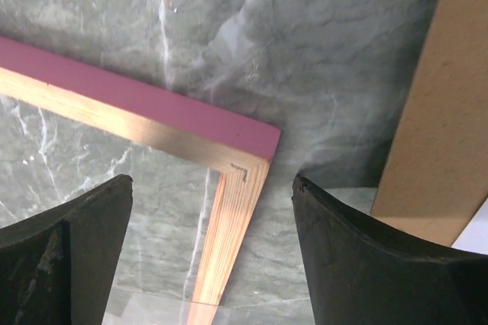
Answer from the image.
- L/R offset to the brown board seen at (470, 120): 7.7 centimeters right.
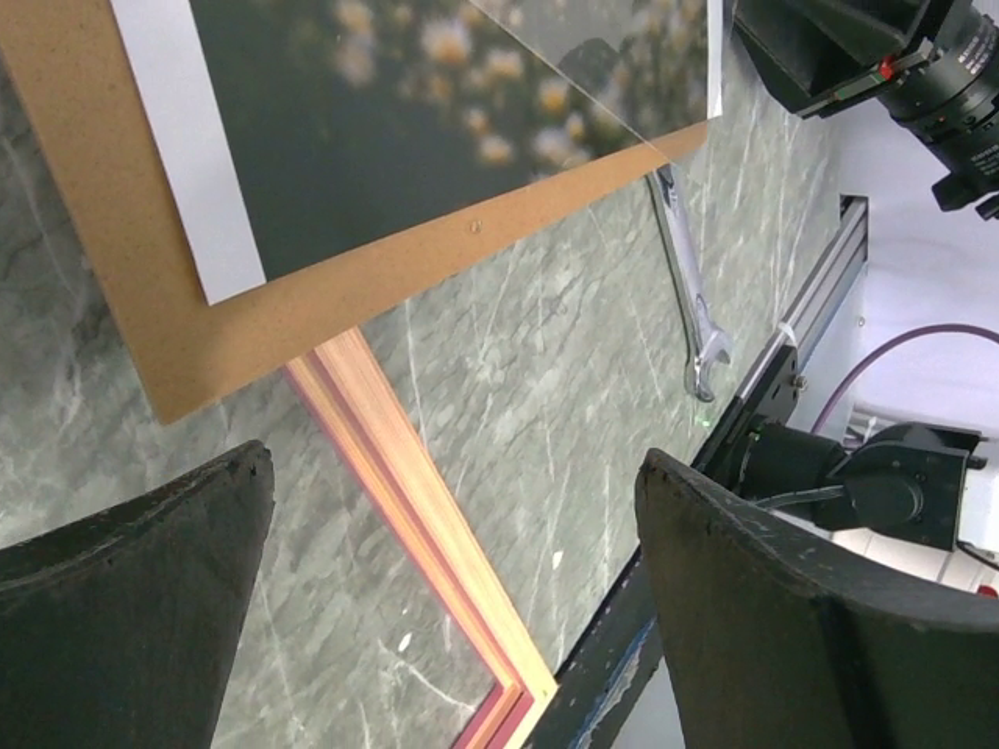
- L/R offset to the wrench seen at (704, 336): 14.3 centimeters right.
